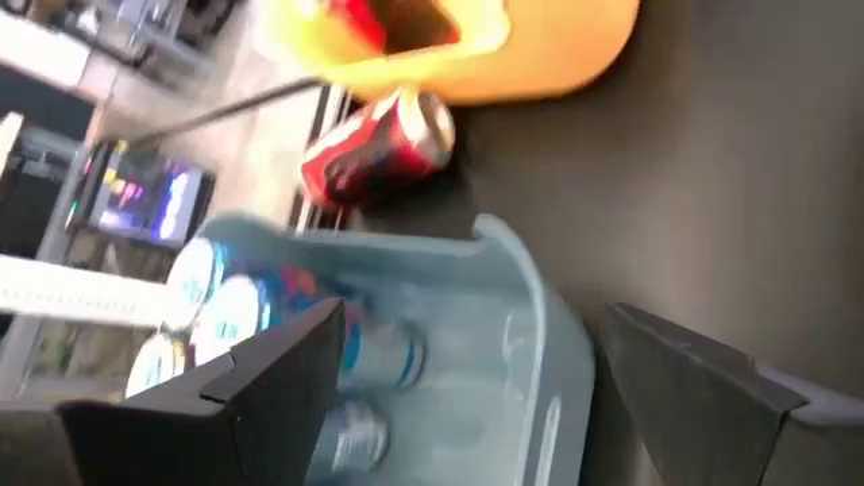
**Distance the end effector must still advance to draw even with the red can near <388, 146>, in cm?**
22.0 centimeters.

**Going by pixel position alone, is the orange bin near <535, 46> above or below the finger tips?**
Above.

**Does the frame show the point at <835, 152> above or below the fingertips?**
Above.

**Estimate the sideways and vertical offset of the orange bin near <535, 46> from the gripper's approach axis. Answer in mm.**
Right by 48 millimeters / up by 79 millimeters.

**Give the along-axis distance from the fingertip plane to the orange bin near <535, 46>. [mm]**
190 millimeters.

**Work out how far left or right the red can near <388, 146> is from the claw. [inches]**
Left by 1.8 inches.

